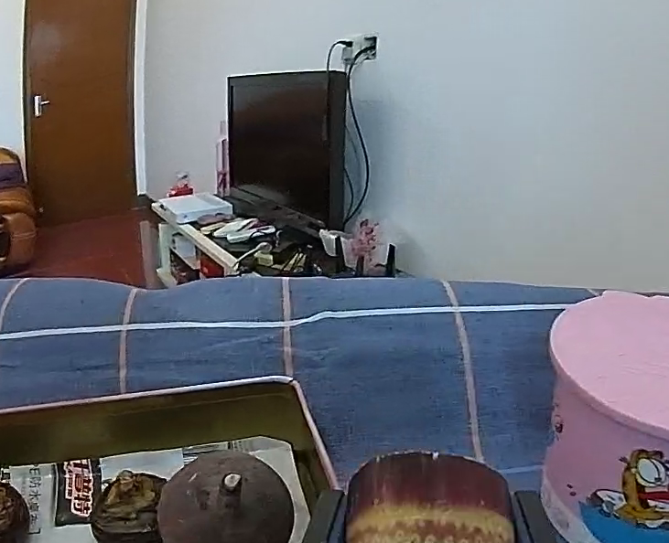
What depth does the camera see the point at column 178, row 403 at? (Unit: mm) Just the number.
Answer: 243
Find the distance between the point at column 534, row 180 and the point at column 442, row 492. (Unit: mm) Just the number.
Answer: 1125
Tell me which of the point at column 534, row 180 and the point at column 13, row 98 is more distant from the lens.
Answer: point at column 13, row 98
